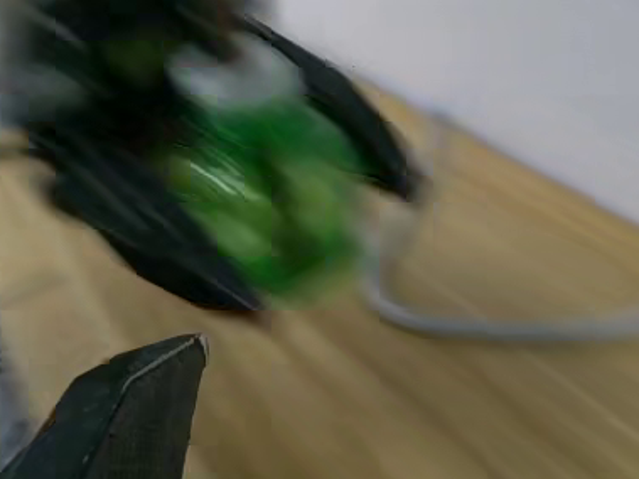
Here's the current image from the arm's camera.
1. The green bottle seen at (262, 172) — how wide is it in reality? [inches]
Around 1.7 in across.
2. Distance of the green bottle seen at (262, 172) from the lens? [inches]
About 6.3 in.
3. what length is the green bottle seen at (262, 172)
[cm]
Roughly 6.9 cm.
